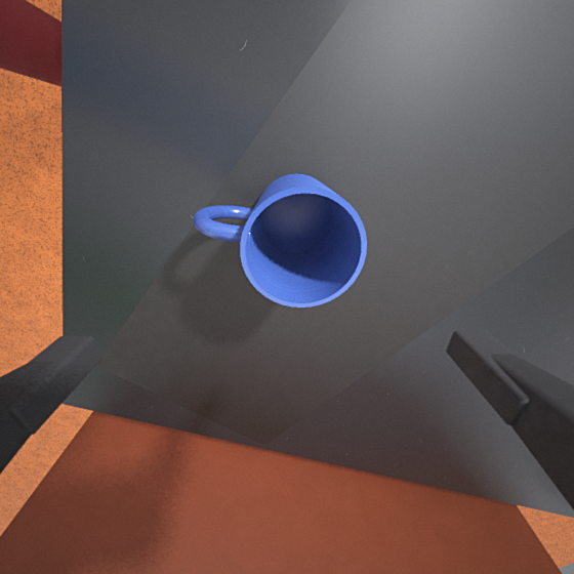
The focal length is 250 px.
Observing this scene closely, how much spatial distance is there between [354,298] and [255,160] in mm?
163

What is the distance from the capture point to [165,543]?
1.237 ft

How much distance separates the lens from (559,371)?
0.320m

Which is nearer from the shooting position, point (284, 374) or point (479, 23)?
point (479, 23)

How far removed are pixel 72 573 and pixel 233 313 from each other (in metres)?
0.416

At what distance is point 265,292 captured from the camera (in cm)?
14.9

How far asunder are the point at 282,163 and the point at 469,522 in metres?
0.909

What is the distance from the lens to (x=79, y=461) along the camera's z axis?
1.362 feet

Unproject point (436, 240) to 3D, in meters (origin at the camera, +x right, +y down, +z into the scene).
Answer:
(0.142, -0.044, 0.234)

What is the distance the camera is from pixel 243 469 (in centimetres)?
50.3

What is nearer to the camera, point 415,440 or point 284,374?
point 284,374

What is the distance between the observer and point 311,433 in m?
0.375

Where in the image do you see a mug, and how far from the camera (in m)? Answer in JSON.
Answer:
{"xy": [294, 241], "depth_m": 0.228}

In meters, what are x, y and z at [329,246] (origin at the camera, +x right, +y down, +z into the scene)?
(0.035, -0.033, 0.203)

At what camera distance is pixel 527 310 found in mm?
274

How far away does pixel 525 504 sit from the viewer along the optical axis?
0.499 metres

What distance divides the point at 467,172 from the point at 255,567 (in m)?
0.611
